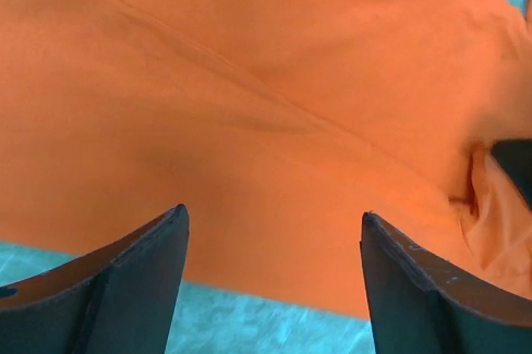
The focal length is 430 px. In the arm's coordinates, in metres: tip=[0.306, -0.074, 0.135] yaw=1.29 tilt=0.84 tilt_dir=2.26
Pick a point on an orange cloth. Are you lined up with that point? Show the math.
Orange cloth: pixel (288, 71)
Going straight down, the gripper lands at: (170, 159)
Offset right in the picture ≈ 0.078 m
Offset up in the picture ≈ 0.052 m
Picture right, in the arm's axes = (cos(yaw), sin(yaw)) = (cos(1.29), sin(1.29)) = (0.277, 0.961)
Picture up, in the arm's axes = (-sin(yaw), cos(yaw)) = (-0.961, 0.277)
Move = offset right × picture right + offset up × picture up = 0.078 × (0.277, 0.961) + 0.052 × (-0.961, 0.277) = (-0.028, 0.089) m
Goal = tip + move = (0.306, -0.074) + (-0.028, 0.089) = (0.278, 0.015) m
Distance to move = √((-0.028)² + 0.089²) = 0.093 m
Lined up (within 0.02 m)? 0.093 ≥ 0.02, so no
